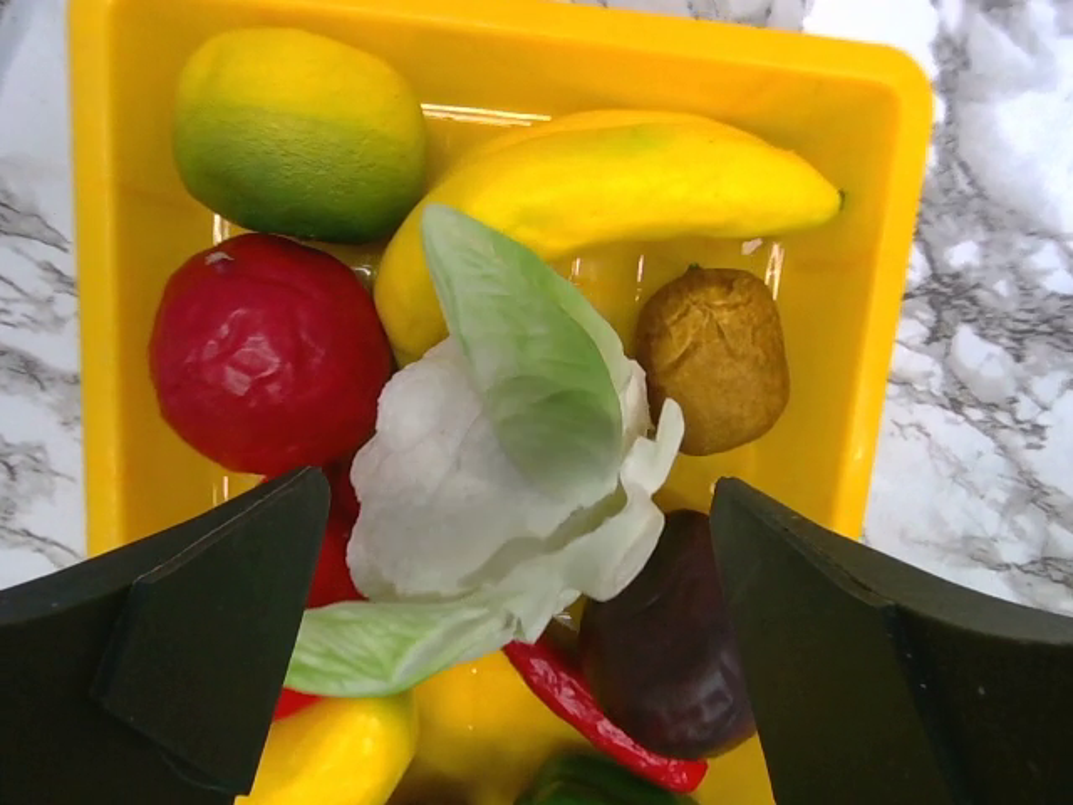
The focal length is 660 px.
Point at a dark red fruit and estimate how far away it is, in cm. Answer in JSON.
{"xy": [270, 353], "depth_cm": 18.2}
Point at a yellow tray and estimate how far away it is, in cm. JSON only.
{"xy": [847, 104], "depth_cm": 20.2}
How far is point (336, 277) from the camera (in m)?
0.199
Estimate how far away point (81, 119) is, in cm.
17.8
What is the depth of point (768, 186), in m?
0.198
